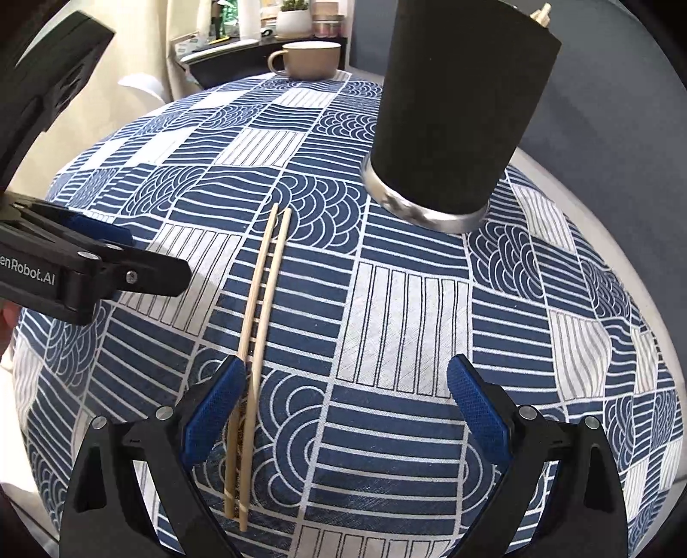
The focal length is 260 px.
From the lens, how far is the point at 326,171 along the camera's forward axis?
206 millimetres

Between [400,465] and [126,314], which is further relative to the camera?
[126,314]

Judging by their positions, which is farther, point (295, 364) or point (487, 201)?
point (487, 201)

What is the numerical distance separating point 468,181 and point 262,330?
156 mm

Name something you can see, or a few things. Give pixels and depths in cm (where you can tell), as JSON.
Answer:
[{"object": "beige mug", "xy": [311, 58]}, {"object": "black holder cup", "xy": [455, 112], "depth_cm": 11.3}, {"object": "chopsticks", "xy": [258, 339], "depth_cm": 12.9}]

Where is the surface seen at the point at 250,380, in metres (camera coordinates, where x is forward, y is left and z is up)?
(0.118, 0.045, -0.047)

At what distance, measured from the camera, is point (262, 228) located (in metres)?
0.168

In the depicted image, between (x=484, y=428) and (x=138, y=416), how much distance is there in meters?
0.164

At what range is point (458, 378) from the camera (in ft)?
0.330

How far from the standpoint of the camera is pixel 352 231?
173 mm

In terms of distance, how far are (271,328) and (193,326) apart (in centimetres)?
4.7

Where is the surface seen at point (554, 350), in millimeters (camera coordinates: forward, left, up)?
(137, -147, -45)

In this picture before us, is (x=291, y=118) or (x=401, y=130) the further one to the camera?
(x=291, y=118)

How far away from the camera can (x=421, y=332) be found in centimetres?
13.9

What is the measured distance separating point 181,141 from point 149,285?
0.789 feet

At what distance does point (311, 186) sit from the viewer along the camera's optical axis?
7.66 inches

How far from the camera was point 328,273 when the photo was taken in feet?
0.506

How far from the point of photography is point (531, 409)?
65 millimetres
